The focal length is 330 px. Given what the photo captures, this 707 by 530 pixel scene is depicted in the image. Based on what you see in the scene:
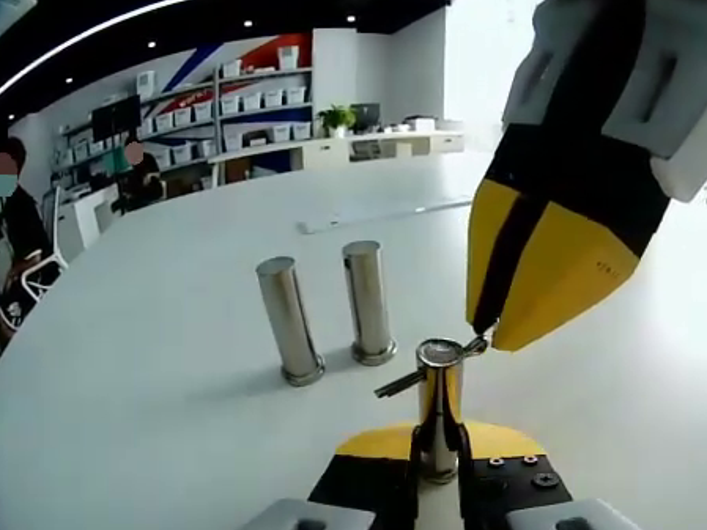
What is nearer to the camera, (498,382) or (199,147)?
(498,382)

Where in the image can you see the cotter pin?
(400,384)

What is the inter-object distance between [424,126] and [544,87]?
4005 mm

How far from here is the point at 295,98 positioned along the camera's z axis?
460.5 centimetres

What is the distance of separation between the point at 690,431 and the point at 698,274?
0.783 feet

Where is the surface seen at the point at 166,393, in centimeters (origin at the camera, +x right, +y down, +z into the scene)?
(-11.7, 7.3, 16.8)

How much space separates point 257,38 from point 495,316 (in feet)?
18.718

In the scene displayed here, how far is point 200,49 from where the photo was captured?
400.6cm

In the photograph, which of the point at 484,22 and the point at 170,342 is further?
the point at 484,22

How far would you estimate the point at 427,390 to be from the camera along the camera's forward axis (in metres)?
0.089

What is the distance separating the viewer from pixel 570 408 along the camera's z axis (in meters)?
0.123

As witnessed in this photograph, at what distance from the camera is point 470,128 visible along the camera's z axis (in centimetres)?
363.8

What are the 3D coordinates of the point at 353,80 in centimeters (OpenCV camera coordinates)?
(-14.2, -297.2, 486.4)

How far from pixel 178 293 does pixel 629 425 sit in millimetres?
353

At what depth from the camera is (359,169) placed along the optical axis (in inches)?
33.76

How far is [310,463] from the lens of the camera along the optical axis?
124 millimetres

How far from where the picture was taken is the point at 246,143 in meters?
4.572

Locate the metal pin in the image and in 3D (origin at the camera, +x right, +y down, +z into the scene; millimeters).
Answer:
(441, 406), at (24, 41, 88)
